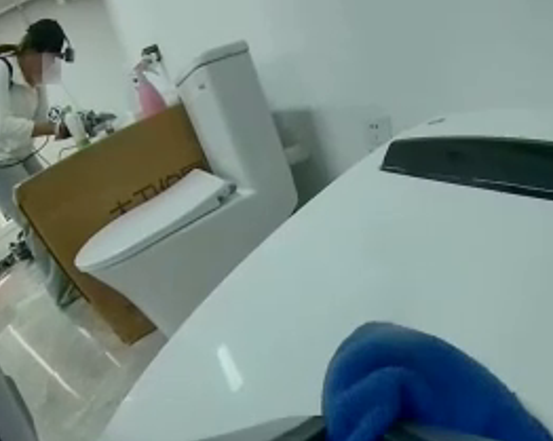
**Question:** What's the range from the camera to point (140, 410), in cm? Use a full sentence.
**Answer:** The camera sees point (140, 410) at a depth of 21.8 cm.

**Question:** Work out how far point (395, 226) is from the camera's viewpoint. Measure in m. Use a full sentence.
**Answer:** In camera coordinates, point (395, 226) has a depth of 0.242 m.

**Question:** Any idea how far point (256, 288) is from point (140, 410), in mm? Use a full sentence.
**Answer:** The 3D distance between point (256, 288) and point (140, 410) comes to 132 mm.

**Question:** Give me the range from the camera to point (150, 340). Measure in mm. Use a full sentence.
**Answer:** The camera sees point (150, 340) at a depth of 1141 mm.

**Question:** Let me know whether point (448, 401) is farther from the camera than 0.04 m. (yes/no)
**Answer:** yes

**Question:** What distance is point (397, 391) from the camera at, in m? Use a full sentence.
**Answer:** In camera coordinates, point (397, 391) has a depth of 0.089 m.

